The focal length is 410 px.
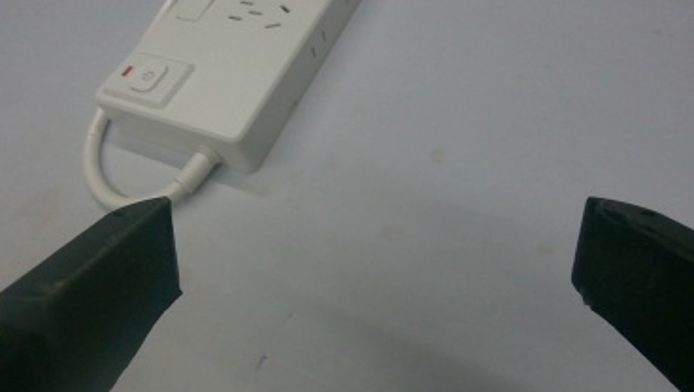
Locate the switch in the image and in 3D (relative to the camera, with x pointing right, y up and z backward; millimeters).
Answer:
(148, 78), at (-94, 56, -189)

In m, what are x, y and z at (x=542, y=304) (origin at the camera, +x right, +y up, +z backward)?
(0.069, -0.038, -0.147)

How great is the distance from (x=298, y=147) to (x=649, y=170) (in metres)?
0.15

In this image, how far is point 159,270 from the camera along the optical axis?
0.08 meters

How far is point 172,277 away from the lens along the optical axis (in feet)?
0.28

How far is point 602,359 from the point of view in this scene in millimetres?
137

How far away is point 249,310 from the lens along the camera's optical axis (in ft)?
0.51

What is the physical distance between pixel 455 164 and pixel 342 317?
0.08 metres

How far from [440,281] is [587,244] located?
7.3cm

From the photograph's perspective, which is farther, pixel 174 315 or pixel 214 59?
pixel 214 59

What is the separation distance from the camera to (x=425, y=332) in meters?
0.15

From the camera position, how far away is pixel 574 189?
0.17 metres

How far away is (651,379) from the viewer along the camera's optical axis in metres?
0.13

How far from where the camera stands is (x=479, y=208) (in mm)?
168

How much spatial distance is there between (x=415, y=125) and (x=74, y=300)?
6.22 inches

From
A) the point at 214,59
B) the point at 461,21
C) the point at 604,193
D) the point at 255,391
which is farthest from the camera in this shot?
the point at 461,21

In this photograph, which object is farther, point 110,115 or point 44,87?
point 44,87

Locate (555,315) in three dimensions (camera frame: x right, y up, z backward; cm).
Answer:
(7.2, -4.1, -14.5)
